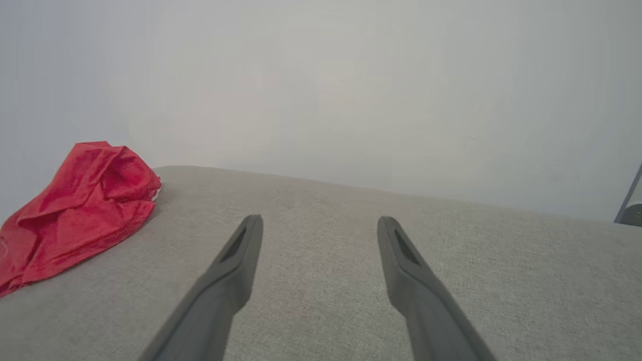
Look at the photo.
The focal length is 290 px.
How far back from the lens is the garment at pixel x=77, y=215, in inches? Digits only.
13.0

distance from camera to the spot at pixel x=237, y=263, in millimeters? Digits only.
83

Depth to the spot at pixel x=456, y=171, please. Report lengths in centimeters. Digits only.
53.2

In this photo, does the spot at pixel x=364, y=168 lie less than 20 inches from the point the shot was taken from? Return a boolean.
false

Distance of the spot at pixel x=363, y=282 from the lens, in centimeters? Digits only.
24.8

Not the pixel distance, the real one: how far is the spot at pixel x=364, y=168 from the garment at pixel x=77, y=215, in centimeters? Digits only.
47.5

